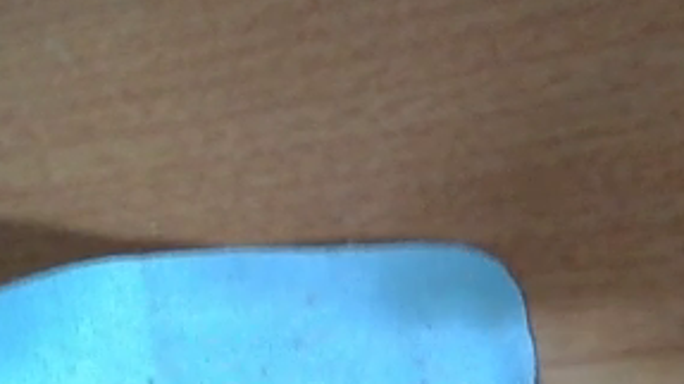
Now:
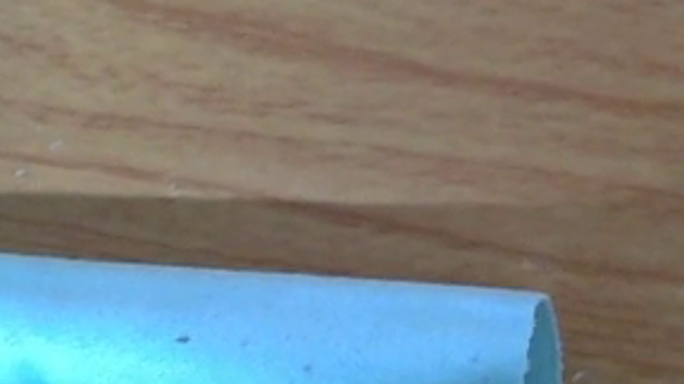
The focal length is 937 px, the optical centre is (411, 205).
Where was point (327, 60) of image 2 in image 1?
out of view
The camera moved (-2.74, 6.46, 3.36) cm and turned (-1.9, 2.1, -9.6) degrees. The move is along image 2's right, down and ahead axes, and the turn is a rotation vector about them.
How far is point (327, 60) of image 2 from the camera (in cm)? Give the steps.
In image 1: out of view, so can't triangulate
Depth ≈ 10.3 cm
